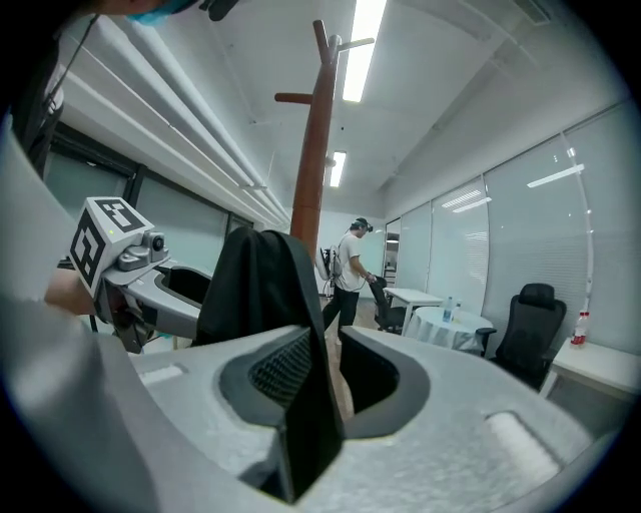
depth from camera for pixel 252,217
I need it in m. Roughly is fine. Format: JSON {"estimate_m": 3.0}
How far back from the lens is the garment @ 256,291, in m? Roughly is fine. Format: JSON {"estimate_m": 0.1}
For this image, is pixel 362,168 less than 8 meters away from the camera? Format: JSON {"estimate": true}
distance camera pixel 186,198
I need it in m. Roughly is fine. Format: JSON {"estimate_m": 1.6}
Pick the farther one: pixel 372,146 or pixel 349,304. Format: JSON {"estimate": "pixel 372,146"}
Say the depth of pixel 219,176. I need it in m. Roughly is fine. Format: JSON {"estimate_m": 1.6}
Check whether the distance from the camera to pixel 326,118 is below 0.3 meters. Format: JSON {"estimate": true}
